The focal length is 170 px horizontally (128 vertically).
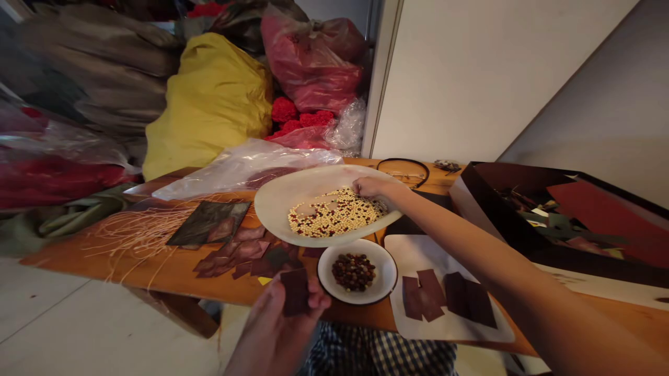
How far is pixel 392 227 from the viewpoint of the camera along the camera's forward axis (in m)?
0.38

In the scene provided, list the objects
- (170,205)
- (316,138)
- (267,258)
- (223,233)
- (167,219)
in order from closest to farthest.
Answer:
(267,258), (223,233), (167,219), (170,205), (316,138)

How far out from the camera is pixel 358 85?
2.284 feet

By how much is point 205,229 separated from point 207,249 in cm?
6.6

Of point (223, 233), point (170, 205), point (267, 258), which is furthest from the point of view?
point (170, 205)

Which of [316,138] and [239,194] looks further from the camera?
[316,138]

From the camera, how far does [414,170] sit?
0.59m

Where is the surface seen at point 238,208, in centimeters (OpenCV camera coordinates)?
(-24.7, 6.1, 40.6)

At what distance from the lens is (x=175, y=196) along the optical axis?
452mm

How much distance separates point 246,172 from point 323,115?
492 millimetres

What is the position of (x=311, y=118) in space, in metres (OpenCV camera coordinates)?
(-0.128, -0.440, 0.762)

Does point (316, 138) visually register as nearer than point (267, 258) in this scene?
No

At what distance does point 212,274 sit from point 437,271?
35.9cm

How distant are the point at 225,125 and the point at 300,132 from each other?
31.5 cm

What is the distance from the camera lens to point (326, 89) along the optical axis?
688 mm

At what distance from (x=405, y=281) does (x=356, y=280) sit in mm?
73

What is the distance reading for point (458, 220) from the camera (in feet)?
0.74

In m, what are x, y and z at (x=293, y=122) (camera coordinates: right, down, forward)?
(-0.215, -0.424, 0.786)

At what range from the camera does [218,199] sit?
0.44 m

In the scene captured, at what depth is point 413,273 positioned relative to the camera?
251 millimetres

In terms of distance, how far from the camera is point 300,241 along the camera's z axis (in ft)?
0.78

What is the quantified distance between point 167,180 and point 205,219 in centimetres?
30.8

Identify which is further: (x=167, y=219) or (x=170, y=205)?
(x=170, y=205)
